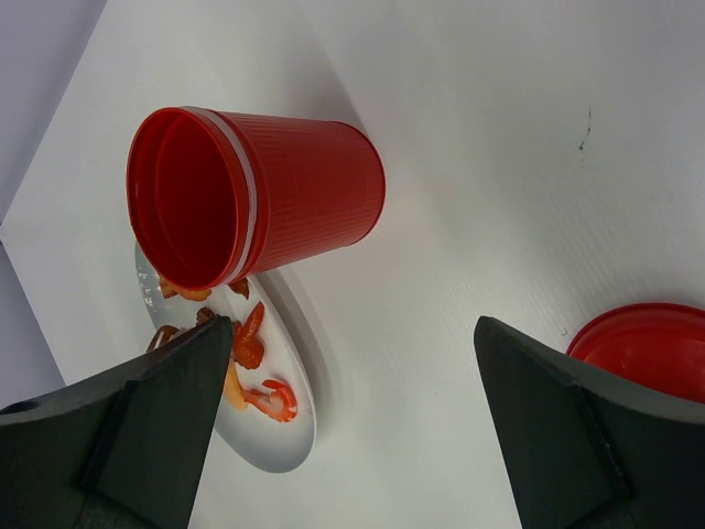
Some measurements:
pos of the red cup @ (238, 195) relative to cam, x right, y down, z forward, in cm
(-5.9, -3.7, 21.6)
